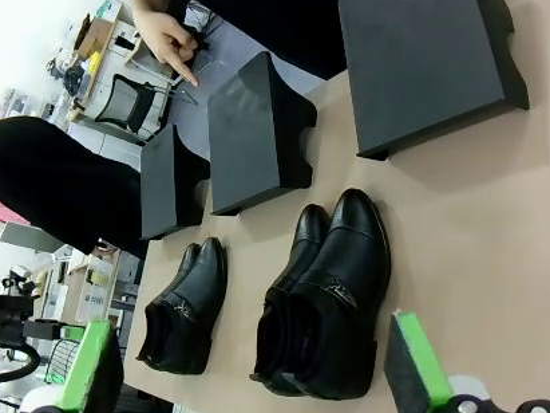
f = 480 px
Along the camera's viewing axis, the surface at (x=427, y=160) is 0.590 meters out.
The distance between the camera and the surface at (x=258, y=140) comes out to 0.800 meters.
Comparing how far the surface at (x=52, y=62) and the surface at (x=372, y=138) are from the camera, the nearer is the surface at (x=372, y=138).
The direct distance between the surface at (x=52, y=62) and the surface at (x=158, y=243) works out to 4.263 meters.
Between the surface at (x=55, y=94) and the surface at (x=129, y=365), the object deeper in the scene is the surface at (x=55, y=94).
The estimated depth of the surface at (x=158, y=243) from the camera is 1.268 meters.
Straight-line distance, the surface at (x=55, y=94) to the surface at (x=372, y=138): 5.049 meters.
